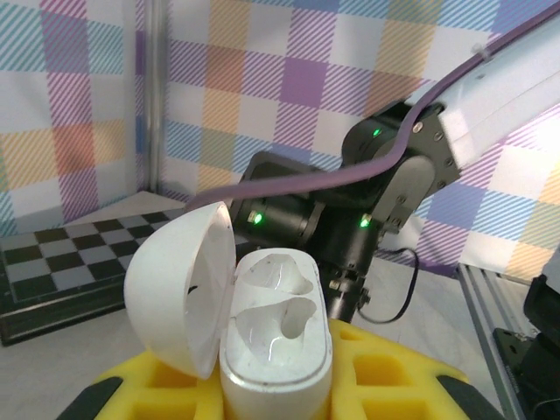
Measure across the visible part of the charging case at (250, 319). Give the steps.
Physical size ≈ 4.0 cm
Edges: (146, 241), (331, 380)
Size in the image = √((331 − 146)² + (380 − 241)²) = 231 px
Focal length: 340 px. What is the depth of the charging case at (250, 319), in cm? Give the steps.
Depth = focal length × physical size / size in the image = 340 × 4.0 / 231 = 5.9 cm
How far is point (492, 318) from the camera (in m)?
0.545
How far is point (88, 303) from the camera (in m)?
0.410
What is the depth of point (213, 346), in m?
0.063
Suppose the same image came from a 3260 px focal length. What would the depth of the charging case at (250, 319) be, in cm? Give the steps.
Depth = focal length × physical size / size in the image = 3260 × 4.0 / 231 = 56.5 cm
